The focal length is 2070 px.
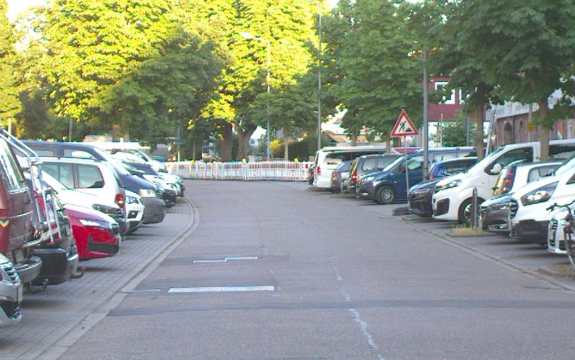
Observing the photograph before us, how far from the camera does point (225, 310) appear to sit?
69.4 feet

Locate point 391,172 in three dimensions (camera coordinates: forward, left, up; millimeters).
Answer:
(70192, -3542, 257)

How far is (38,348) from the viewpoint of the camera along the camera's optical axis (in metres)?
17.0

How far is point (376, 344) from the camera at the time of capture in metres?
17.1

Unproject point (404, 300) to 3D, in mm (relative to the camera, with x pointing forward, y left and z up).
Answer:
(22234, -1248, -1277)

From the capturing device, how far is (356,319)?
19.9 metres

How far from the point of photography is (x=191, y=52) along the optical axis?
243ft

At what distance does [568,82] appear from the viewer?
42493mm

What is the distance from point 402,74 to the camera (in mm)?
79478

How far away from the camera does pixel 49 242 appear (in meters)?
20.1

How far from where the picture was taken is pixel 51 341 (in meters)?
17.7
